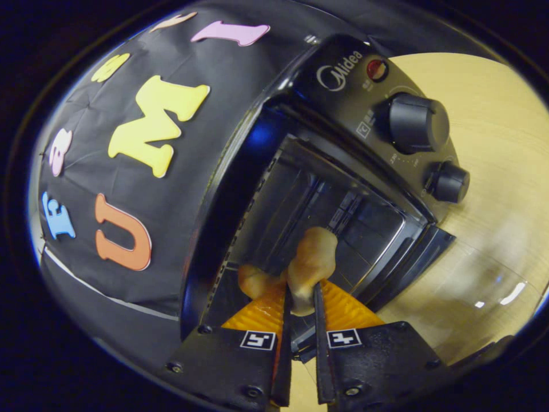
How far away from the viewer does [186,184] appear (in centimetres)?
54.8

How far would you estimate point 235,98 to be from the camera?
0.482 metres

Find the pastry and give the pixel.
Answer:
[307,266]

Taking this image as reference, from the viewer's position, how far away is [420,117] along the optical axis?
0.055 m

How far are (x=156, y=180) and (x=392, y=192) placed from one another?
0.640 meters

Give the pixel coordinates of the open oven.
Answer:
[333,171]

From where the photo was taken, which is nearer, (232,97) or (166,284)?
(232,97)

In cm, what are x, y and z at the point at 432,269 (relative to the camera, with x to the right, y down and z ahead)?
(16.1, 7.6, 12.6)

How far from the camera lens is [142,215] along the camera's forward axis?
0.521 meters

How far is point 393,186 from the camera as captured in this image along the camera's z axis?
0.094 meters

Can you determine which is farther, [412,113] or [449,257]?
[449,257]

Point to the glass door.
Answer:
(481, 286)

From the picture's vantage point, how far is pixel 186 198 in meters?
0.558

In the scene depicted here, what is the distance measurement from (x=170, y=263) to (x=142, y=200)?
27.3 centimetres

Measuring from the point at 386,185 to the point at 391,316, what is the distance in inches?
7.10

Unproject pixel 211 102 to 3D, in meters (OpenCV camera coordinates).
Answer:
(-0.215, -0.372, 0.474)

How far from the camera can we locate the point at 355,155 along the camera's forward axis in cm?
7.7

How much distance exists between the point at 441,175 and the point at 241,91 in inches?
23.50

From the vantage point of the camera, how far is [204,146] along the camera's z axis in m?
0.523

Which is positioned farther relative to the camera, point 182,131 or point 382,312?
point 182,131
